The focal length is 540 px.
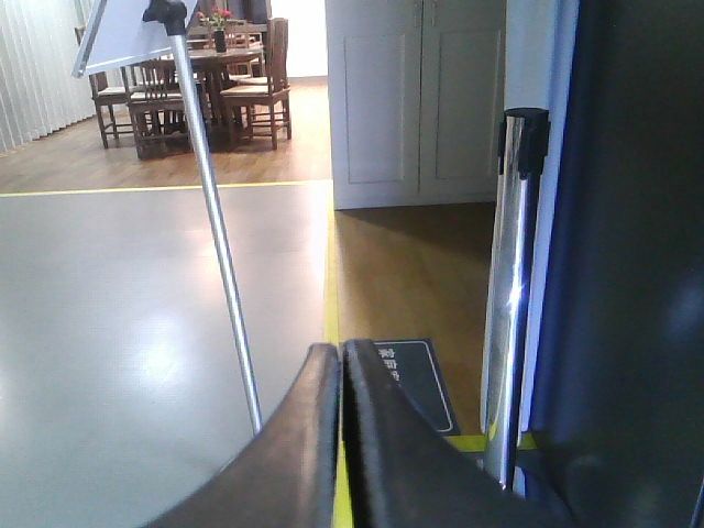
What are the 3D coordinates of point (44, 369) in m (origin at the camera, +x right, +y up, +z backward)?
(-0.958, -0.424, -1.784)

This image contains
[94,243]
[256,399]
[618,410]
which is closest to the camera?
[618,410]

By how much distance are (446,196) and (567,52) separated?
6.675ft

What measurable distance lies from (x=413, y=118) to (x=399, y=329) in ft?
4.45

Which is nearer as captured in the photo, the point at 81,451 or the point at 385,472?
the point at 385,472

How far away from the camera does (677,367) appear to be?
0.75 m

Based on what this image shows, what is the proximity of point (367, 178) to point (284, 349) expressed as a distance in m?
1.37

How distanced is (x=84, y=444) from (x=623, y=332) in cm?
132.5

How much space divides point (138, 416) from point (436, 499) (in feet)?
5.43

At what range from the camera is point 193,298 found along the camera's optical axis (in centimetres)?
216.1

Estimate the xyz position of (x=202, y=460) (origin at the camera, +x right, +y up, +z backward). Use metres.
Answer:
(-0.341, -0.556, -1.371)

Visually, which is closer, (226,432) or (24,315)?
(226,432)

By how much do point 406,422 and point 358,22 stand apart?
275.5 cm

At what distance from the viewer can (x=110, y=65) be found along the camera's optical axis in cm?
80.4

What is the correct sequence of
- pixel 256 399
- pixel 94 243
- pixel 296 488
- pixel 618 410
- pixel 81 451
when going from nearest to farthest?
1. pixel 296 488
2. pixel 618 410
3. pixel 256 399
4. pixel 81 451
5. pixel 94 243

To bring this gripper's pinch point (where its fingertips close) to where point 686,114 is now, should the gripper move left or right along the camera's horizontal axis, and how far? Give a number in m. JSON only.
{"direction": "right", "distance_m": 0.449}

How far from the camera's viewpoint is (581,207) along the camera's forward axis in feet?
3.31

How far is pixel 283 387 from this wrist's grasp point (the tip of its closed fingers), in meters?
1.57

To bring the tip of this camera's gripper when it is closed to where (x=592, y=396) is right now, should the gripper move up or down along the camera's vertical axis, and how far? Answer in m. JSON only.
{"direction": "down", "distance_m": 0.257}

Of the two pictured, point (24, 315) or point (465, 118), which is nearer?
point (24, 315)

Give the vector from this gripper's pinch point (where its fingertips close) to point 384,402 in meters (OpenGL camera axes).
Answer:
(0.007, 0.003, 0.032)

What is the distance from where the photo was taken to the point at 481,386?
1.55 meters

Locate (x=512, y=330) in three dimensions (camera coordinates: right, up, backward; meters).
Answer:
(0.305, -0.161, -0.960)

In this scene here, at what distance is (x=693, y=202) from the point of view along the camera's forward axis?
70.1 cm

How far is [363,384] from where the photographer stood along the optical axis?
9.5 centimetres

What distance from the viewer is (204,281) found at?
7.556 ft

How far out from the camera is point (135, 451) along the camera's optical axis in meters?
1.42
